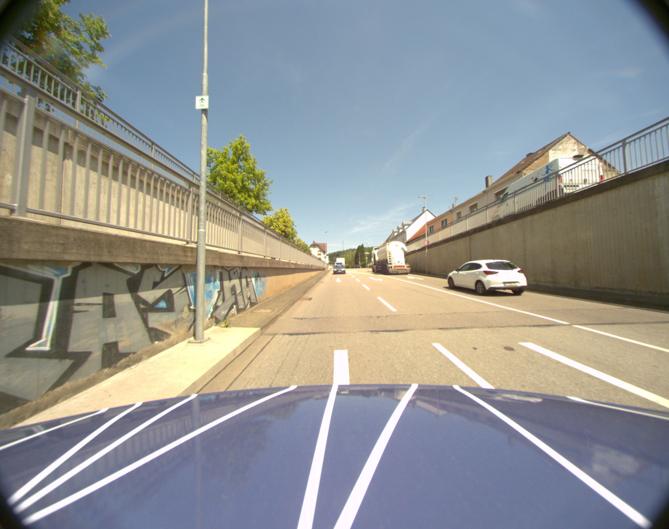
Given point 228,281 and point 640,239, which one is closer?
point 228,281

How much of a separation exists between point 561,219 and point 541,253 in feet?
5.57

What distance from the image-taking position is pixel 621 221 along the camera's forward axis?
805cm

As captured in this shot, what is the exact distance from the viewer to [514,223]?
42.0ft

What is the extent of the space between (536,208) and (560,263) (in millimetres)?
3493

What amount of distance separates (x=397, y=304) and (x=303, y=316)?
13.6ft

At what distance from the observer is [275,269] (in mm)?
10158

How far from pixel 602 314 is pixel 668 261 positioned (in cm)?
243

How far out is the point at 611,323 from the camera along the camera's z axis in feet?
20.0

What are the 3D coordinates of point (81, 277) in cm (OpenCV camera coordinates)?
(-273, 11, 251)

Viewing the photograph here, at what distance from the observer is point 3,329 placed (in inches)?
79.0

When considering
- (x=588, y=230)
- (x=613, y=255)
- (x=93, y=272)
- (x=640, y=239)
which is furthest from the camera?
(x=588, y=230)

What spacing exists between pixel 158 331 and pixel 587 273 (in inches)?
543

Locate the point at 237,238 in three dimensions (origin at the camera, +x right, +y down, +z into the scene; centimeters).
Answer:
(-285, -84, 678)

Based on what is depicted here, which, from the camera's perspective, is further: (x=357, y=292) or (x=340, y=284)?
(x=340, y=284)

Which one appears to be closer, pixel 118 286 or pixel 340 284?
pixel 118 286

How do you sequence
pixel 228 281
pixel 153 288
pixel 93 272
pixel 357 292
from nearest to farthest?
pixel 93 272 → pixel 153 288 → pixel 228 281 → pixel 357 292

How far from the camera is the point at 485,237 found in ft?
51.0

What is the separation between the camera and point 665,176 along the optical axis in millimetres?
6887

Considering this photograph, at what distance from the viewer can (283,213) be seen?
117ft

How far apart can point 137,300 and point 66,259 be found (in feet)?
3.64

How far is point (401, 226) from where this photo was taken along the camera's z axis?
61.2 metres

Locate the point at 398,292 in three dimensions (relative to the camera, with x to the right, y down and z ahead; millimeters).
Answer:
(3481, 1421, 12989)
